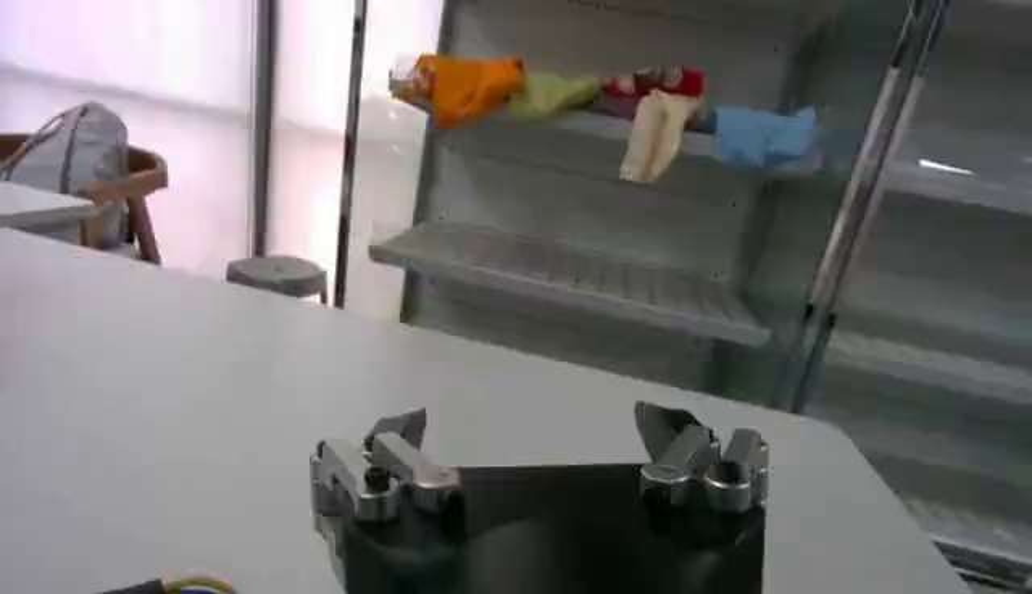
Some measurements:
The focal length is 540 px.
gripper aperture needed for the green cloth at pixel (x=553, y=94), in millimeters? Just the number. 81
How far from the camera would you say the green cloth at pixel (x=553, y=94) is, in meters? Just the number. 1.029
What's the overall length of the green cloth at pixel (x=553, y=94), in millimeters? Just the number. 166
